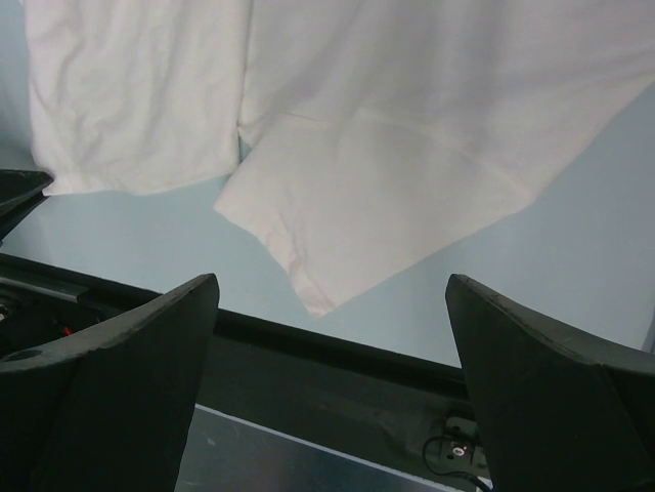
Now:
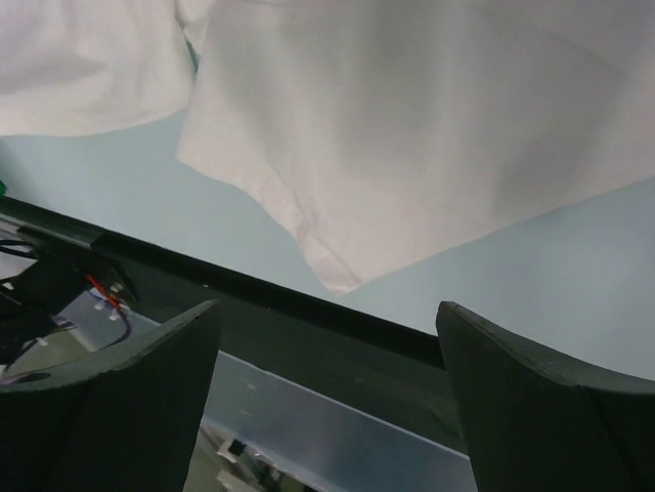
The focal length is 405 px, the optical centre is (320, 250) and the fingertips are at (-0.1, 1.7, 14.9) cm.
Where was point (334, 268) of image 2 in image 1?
[314, 295]
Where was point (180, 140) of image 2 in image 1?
[220, 196]
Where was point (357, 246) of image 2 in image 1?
[333, 278]
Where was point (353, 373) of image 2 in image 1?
[318, 401]
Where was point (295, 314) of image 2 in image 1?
[271, 348]
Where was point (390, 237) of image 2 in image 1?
[356, 271]
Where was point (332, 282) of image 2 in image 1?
[312, 306]
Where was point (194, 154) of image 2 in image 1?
[229, 205]
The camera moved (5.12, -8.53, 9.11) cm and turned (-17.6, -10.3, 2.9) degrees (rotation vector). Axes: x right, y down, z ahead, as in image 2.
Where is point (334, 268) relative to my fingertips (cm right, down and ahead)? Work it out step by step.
In image 1: (314, 295)
Lens distortion: small
With the camera's turn undone = (314, 295) rotated by (17.6, 10.3, -2.9) degrees = (388, 167)
Disparity in y = 167 - 268 = -101 px
Pixels from centre = 167 - 250 = -83 px
Depth = (focal length * move down - pixels from centre * move ahead) / disparity = (405 * (-8.53) - (-83) * 9.11) / (-101) = (-3454.65 - (-756.13)) / (-101) = -2698.52 / (-101) = 26.7 cm
Right of the camera = (x - centre x) * depth / focal length = (334 - 320) * 26.7 / 405 = 0.9 cm
Down from the camera = (y - centre y) * depth / focal length = (268 - 250) * 26.7 / 405 = 1.2 cm
Offset = (right, down, depth) - fingertips = (0.9, 1.2, 26.7) - (-0.1, 1.7, 14.9) = (1.0, -0.5, 11.8) cm
Between the fingers? no
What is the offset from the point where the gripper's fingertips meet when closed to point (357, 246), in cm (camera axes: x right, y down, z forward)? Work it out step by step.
In image 1: (333, 278)
Lens distortion: small
With the camera's turn undone = (333, 278) rotated by (17.6, 10.3, -2.9) degrees = (407, 148)
Disparity in y = 148 - 246 = -98 px
Pixels from centre = 148 - 250 = -102 px
Depth = (focal length * move down - pixels from centre * move ahead) / disparity = (405 * (-8.53) - (-102) * 9.11) / (-98) = (-3454.65 - (-929.22)) / (-98) = -2525.43 / (-98) = 25.8 cm
Right of the camera = (x - centre x) * depth / focal length = (357 - 320) * 25.8 / 405 = 2.4 cm
Down from the camera = (y - centre y) * depth / focal length = (246 - 250) * 25.8 / 405 = -0.3 cm
Offset = (right, down, depth) - fingertips = (2.4, -0.3, 25.8) - (-0.1, 1.7, 14.9) = (2.5, -2.0, 10.9) cm
Between the fingers? no
